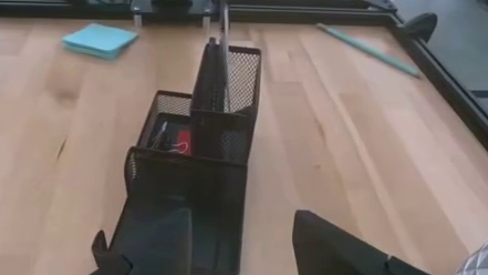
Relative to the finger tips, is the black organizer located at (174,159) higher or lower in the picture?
higher
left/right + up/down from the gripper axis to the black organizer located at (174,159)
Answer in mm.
40 mm left, 31 mm down
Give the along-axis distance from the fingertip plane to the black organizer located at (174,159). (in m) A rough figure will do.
about 0.17 m
